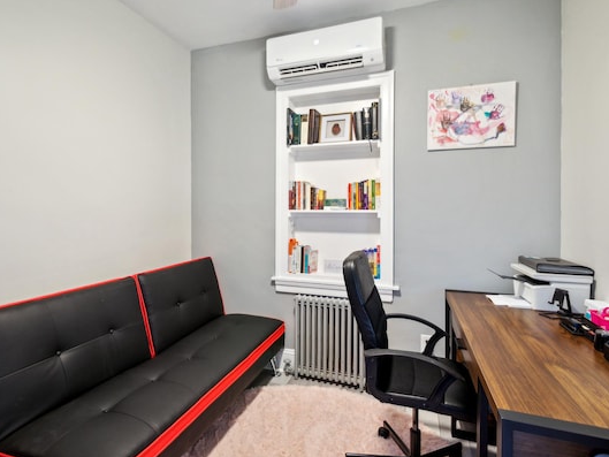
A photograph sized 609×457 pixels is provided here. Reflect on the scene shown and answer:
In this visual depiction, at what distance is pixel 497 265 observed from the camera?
2.21m

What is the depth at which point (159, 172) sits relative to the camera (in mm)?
2506

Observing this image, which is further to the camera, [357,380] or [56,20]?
[357,380]

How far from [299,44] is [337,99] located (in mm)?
493

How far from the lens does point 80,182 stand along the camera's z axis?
6.12 ft

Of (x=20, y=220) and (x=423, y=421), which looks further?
(x=423, y=421)

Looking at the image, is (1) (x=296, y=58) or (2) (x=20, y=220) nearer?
(2) (x=20, y=220)

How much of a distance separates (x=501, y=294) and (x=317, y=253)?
1262 millimetres

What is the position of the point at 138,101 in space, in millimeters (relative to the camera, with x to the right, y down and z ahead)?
(-1205, -918, 2297)

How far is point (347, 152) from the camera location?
258 cm

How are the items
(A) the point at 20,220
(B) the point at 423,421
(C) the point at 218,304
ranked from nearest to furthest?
(A) the point at 20,220 → (B) the point at 423,421 → (C) the point at 218,304

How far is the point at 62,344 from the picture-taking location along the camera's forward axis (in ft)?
4.84

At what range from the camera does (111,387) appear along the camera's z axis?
60.8 inches

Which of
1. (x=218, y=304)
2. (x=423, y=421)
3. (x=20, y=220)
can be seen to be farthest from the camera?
(x=218, y=304)

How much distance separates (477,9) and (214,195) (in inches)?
89.9

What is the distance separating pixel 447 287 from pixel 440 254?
22 cm

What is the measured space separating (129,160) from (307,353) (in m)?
1.91

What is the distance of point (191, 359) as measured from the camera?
1.85m

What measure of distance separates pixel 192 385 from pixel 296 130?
6.17ft

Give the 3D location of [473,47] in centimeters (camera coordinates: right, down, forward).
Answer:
(109, -117, 221)

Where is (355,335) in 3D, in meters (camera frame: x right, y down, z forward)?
(0.35, 0.76, 2.37)

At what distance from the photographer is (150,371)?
1.71 metres

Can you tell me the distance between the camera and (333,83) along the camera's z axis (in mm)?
2449
